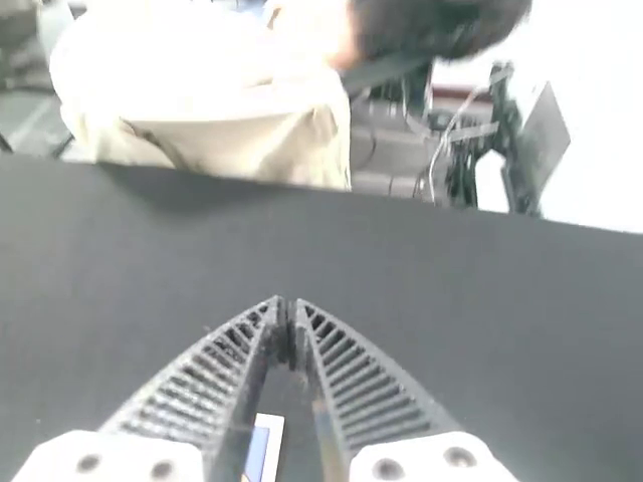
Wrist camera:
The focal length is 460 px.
Prompt: What's the distance from my viewpoint to the spot at <583, 406>?
Response: ~38.6 cm

Prompt: distance camera the spot at <478, 359>
Response: ~41.5 cm

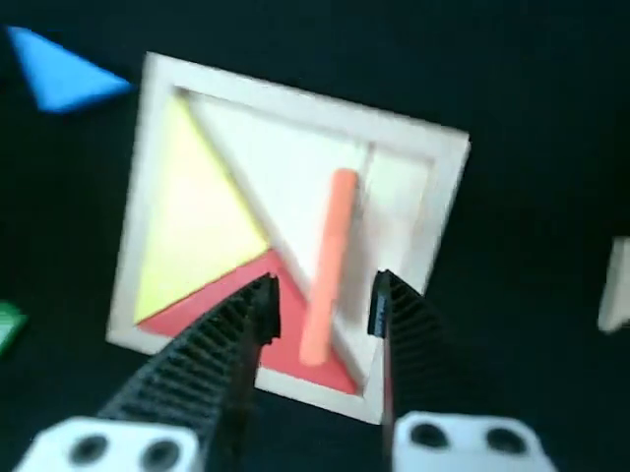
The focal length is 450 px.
Prompt: What's the distance from my viewpoint to the spot at <96, 86>?
Response: ~18.3 cm

Prompt: distance camera the spot at <489, 393>
Response: ~8.6 cm

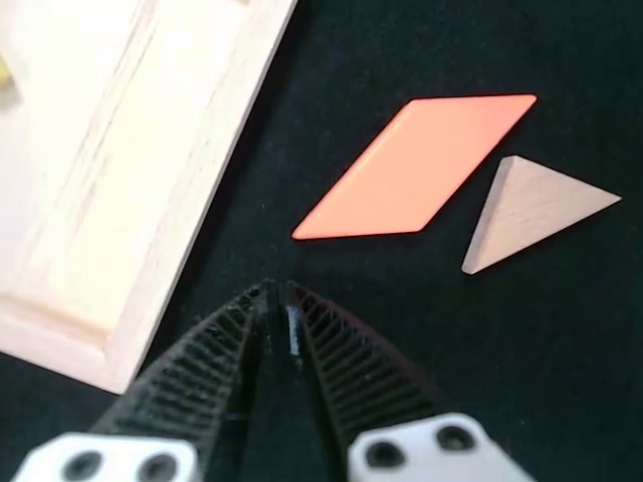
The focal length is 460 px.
Prompt: What's the distance from my viewpoint to the spot at <136, 230>?
Response: ~12.8 cm

Prompt: distance camera the spot at <62, 61>
Response: ~12.2 cm

